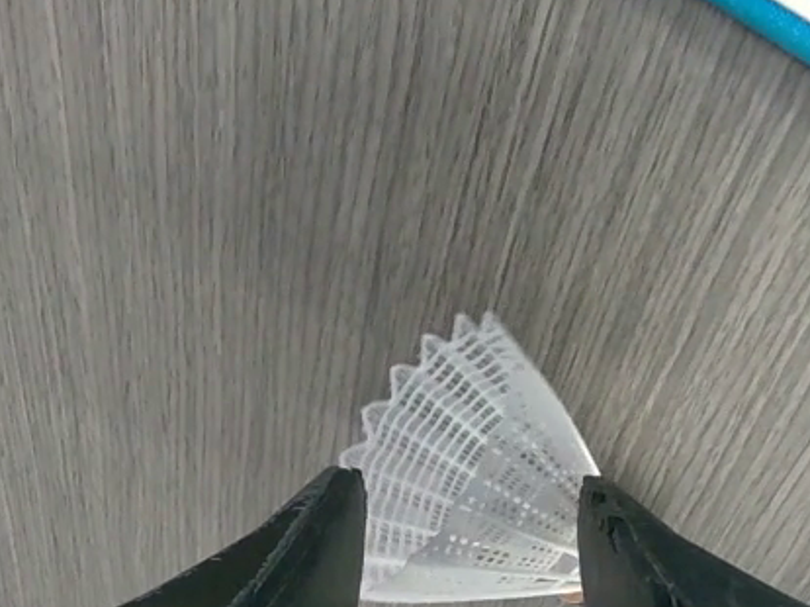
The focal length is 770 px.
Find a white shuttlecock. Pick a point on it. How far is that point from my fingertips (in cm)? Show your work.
Where the fingertips would meet: at (469, 484), depth ≈ 14.9 cm
White shuttlecock: at (474, 459), depth ≈ 17.2 cm
Ahead = object depth - fingertip depth = 17.2 - 14.9 = 2.3 cm
Right of the fingertips ≈ 0.1 cm
Down from the fingertips ≈ -0.3 cm
Straight-line distance = √(ahead² + right² + down²) = √(2.3² + 0.1² + (-0.3)²) = 2.3 cm
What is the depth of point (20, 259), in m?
0.186
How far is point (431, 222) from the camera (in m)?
0.159
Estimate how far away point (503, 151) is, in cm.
14.7
